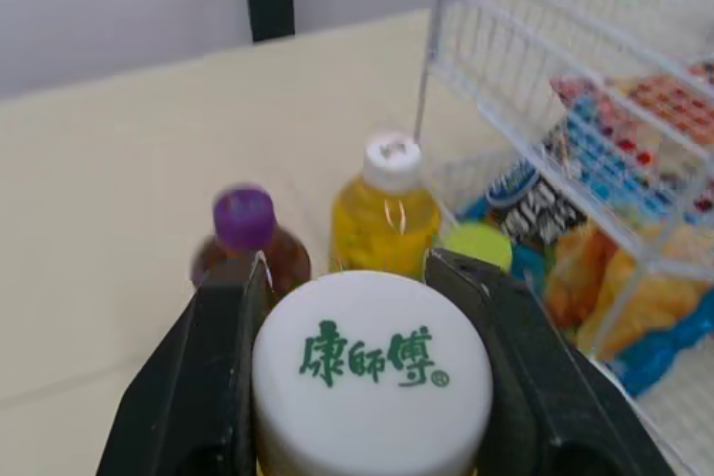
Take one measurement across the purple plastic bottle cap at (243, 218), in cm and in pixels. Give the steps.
True size: about 2.8 cm
Edges: (214, 218), (274, 218)
Size in the image = 274 - 214 = 60 px
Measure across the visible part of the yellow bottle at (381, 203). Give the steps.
True size: about 5.6 cm
Edges: (336, 199), (438, 209)
Size in the image = sqrt((438 - 336)^2 + (209 - 199)^2) = 102 px
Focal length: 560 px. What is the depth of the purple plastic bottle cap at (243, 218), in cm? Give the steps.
Distance from the camera = focal length * true size / size in the image = 560 * 2.8 / 60 = 26.1 cm
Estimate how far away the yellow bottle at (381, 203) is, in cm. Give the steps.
Distance from the camera = focal length * true size / size in the image = 560 * 5.6 / 102 = 30.7 cm
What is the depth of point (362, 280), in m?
0.08
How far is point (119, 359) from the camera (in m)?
0.38
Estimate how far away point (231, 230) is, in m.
0.26
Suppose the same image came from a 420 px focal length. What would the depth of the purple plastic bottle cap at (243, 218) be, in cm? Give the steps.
Distance from the camera = focal length * true size / size in the image = 420 * 2.8 / 60 = 19.6 cm
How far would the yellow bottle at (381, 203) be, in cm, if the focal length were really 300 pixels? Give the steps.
Distance from the camera = focal length * true size / size in the image = 300 * 5.6 / 102 = 16.5 cm
